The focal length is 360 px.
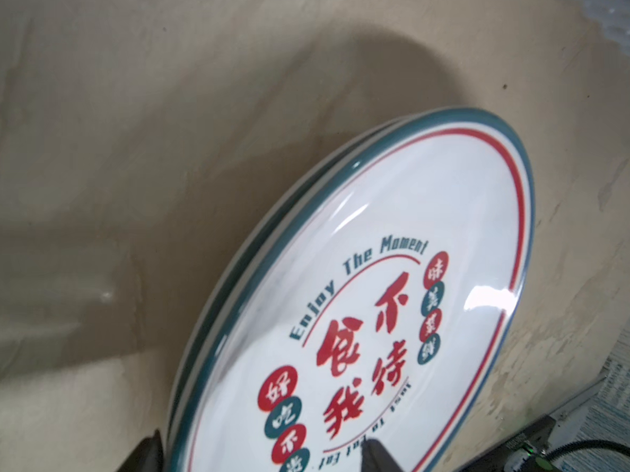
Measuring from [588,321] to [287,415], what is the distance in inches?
17.33

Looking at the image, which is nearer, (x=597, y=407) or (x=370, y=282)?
(x=370, y=282)

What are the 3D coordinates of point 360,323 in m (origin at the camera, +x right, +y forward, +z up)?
(0.018, 0.156, -0.036)

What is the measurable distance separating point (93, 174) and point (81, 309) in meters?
0.037

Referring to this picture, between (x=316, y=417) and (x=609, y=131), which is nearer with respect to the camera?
(x=316, y=417)

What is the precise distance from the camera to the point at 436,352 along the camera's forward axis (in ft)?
0.682

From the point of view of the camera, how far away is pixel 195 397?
0.279 feet

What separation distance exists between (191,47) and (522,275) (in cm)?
19.5

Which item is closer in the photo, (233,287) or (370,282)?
(233,287)

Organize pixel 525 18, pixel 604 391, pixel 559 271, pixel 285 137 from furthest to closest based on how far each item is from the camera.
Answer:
1. pixel 604 391
2. pixel 559 271
3. pixel 525 18
4. pixel 285 137

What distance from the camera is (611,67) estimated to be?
0.253 metres

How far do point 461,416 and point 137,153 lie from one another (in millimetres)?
226

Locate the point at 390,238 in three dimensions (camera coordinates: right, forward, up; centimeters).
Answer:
(2.8, 14.8, -0.1)

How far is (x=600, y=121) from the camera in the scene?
27.1cm

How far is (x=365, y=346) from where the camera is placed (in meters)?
0.164

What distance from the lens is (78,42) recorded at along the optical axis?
0.253ft

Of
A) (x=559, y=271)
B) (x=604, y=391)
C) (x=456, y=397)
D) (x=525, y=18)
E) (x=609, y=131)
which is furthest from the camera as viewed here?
(x=604, y=391)

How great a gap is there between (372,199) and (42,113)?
100 millimetres

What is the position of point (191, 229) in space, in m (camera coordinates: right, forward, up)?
(-0.039, 0.108, 0.002)

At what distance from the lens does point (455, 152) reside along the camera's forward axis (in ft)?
0.450

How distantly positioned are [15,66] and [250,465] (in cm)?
14.0

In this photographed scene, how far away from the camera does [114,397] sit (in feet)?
0.354

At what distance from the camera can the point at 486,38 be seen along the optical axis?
0.168 meters
